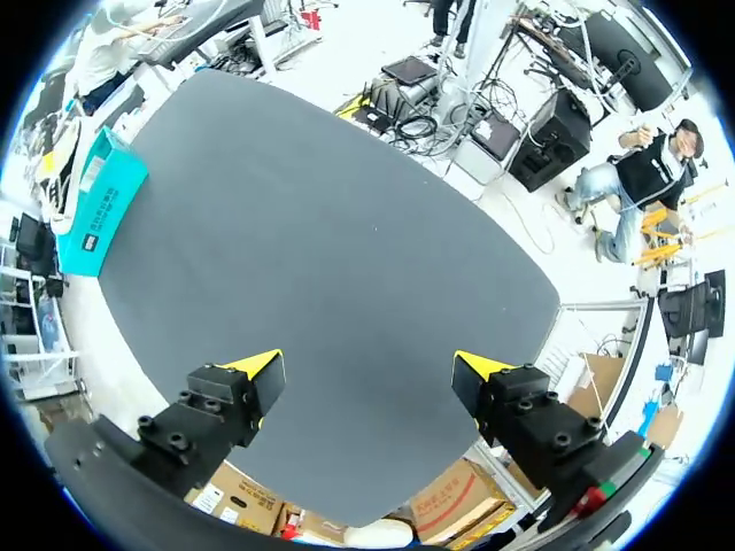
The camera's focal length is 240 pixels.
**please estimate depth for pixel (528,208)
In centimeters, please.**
123.4 cm

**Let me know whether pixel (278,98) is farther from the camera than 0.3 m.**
Yes

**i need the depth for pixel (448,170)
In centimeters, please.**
111.1 cm

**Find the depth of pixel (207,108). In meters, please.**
0.400 m

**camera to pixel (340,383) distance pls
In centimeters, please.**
34.8 cm

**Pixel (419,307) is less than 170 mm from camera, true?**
No

